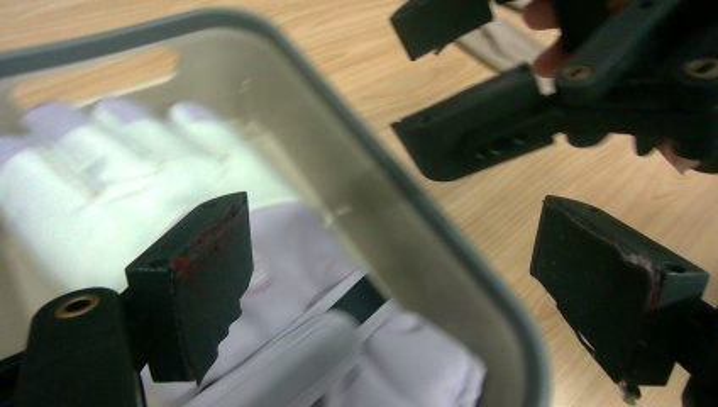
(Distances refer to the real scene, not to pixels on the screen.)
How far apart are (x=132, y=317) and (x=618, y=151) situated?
16.58 inches

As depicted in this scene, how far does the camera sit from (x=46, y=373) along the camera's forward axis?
4.8 cm

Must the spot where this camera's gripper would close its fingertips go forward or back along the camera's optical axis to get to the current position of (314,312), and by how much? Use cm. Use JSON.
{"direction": "forward", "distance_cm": 4.0}

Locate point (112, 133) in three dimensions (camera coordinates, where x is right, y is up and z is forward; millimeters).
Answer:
(-121, 34, 180)

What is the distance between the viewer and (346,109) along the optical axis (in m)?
0.197

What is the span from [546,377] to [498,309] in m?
0.030

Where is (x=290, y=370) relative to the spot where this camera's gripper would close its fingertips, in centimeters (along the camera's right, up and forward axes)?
(-3.5, -5.5, 2.1)

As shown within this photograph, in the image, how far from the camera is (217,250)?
78 millimetres

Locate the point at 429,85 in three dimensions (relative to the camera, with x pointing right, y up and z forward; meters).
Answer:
(0.070, 0.113, 0.354)

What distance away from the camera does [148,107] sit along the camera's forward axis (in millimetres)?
235

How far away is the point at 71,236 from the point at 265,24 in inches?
6.06

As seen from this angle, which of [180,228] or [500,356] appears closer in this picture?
[180,228]

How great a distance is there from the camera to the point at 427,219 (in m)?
0.173

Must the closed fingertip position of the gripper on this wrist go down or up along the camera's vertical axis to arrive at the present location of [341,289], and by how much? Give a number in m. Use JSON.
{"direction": "down", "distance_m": 0.032}

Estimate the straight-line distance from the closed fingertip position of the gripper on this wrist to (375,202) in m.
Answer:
0.090

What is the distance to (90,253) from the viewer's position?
0.468 ft

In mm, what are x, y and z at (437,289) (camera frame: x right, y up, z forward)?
(41, -44, 187)

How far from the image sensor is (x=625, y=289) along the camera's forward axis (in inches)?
2.67

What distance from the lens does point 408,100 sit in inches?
13.27

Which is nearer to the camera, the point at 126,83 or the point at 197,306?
the point at 197,306

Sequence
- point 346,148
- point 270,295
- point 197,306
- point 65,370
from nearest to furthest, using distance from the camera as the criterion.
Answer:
point 65,370 < point 197,306 < point 270,295 < point 346,148

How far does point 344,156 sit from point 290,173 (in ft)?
0.244

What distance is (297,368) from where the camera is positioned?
0.443ft

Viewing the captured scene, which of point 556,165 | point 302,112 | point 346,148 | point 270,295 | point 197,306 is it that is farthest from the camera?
point 556,165

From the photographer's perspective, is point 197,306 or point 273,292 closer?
point 197,306

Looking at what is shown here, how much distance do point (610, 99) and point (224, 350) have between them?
143 millimetres

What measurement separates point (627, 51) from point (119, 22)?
0.387 metres
